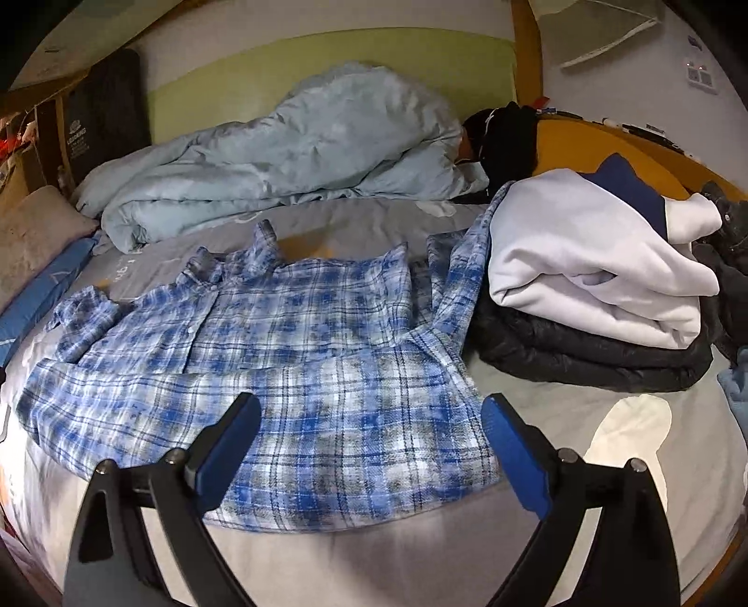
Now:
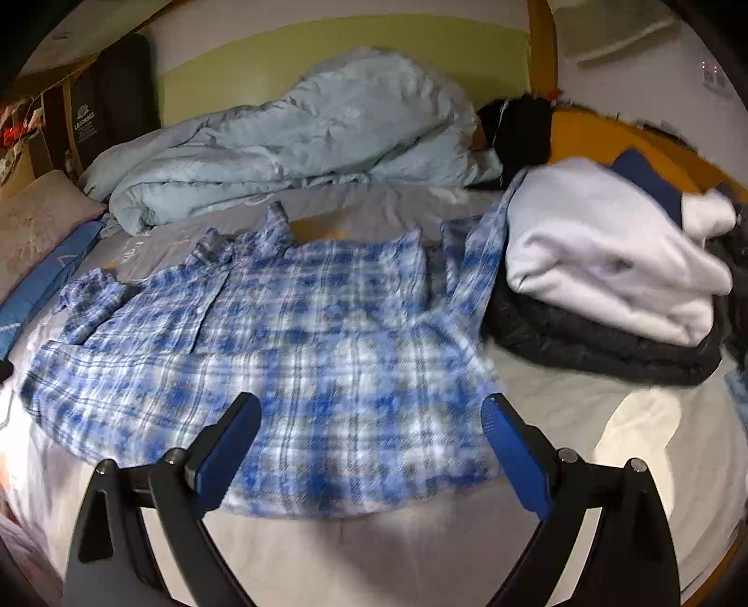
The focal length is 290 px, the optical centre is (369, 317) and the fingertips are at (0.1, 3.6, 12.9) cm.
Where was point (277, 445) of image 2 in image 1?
[267, 463]
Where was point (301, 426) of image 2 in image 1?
[289, 444]
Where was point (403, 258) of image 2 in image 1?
[389, 275]
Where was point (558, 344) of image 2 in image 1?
[544, 355]
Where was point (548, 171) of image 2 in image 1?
[529, 184]
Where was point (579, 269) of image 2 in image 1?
[563, 280]
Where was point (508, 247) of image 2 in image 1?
[490, 262]
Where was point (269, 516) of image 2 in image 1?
[261, 531]
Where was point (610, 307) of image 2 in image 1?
[595, 317]
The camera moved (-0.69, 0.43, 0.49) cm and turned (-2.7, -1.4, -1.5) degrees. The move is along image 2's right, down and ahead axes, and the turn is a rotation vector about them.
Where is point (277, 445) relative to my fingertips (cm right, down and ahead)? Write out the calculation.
Same point in image 1: (267, 463)
Lens distortion: too large to triangulate
Estimated depth ≈ 17.2 cm
Right of the camera ≈ -6.1 cm
Down from the camera ≈ 8.6 cm
Offset = (right, down, depth) - fingertips = (-6.1, 8.6, 17.2) - (0.1, 3.6, 12.9) = (-6.2, 5.0, 4.3) cm
Between the fingers? no
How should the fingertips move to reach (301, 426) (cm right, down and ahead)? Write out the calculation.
Same point in image 1: (289, 444)
Lens distortion: too large to triangulate
Estimated depth ≈ 18.1 cm
Right of the camera ≈ -4.6 cm
Down from the camera ≈ 7.4 cm
Offset = (right, down, depth) - fingertips = (-4.6, 7.4, 18.1) - (0.1, 3.6, 12.9) = (-4.7, 3.8, 5.2) cm
Between the fingers? no
